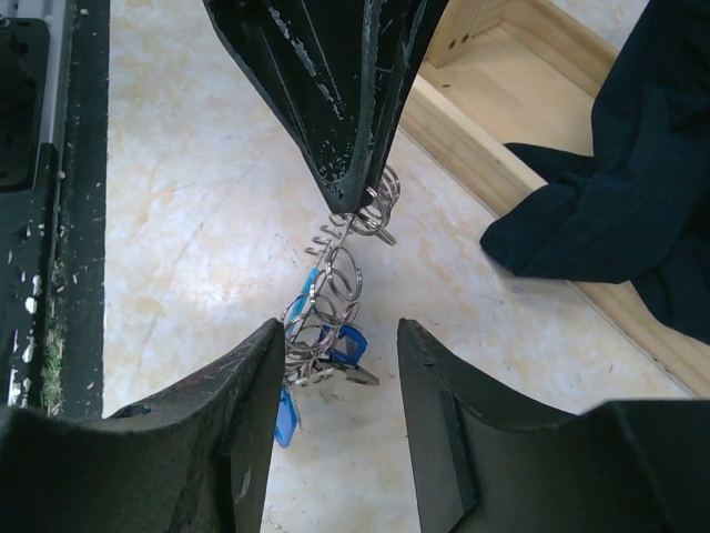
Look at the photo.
<question>Ranking the spot at pixel 450,271 and the spot at pixel 487,515 by distance from the camera, which comes out farther?</question>
<answer>spot at pixel 450,271</answer>
<question>Ranking the spot at pixel 243,473 and the spot at pixel 462,147 by distance from the camera, which comes out farther?</question>
<answer>spot at pixel 462,147</answer>
<question>Ranking the spot at pixel 650,311 and the spot at pixel 618,63 by distance from the camera, which comes out farther?</question>
<answer>spot at pixel 618,63</answer>
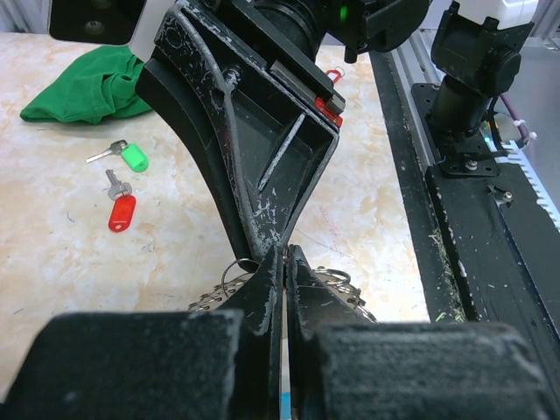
<question>Ranking the spot at pixel 51,192 and the spot at pixel 276,276 by distance from the camera, which comes out farther?</question>
<answer>spot at pixel 51,192</answer>
<question>Ranking the spot at pixel 311,176 and the spot at pixel 465,17 by distance from the camera, which comes out farther?</question>
<answer>spot at pixel 465,17</answer>
<question>Ranking the spot at pixel 39,317 and the spot at pixel 190,161 by distance from the camera, which comes out farther?</question>
<answer>spot at pixel 190,161</answer>
